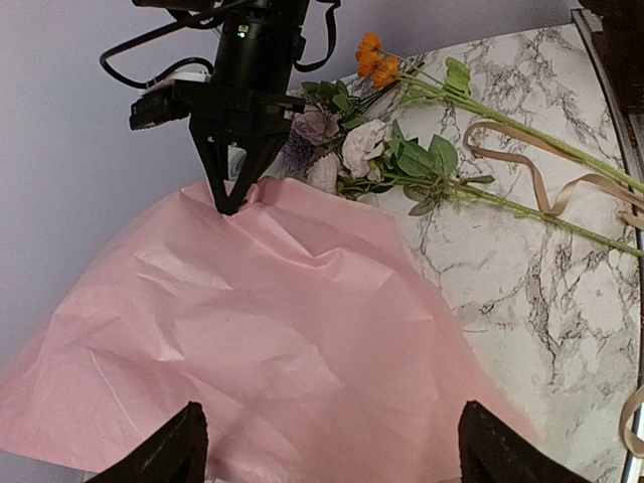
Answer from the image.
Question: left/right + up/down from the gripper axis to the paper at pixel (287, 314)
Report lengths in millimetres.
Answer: 28 millimetres to the left; 42 millimetres down

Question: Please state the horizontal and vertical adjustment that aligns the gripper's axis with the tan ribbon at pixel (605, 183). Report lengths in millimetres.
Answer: 251 millimetres to the right; 43 millimetres up

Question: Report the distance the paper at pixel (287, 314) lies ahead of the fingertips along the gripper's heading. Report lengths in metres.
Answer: 0.116 metres

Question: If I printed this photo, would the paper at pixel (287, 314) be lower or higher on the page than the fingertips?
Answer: higher

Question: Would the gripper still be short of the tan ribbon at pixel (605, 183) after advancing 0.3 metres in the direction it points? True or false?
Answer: false

